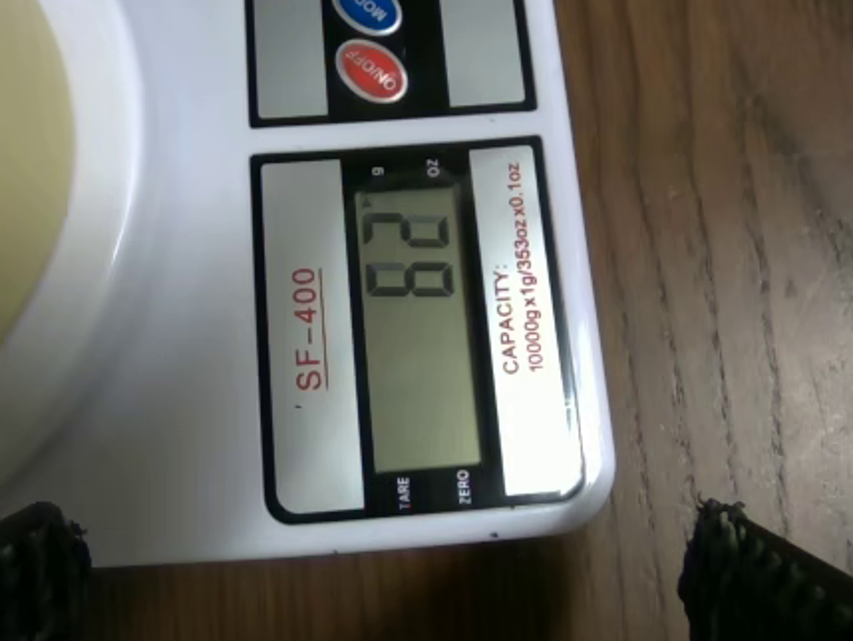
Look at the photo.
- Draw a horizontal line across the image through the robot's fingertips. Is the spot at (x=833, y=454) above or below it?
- Above
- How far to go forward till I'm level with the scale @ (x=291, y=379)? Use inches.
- 1 inch
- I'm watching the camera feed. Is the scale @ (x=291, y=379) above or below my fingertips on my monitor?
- Above
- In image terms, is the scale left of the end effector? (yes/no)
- Yes
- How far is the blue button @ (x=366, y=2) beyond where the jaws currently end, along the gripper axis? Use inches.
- 3 inches
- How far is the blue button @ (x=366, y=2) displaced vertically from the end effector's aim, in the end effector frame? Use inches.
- Up 3 inches
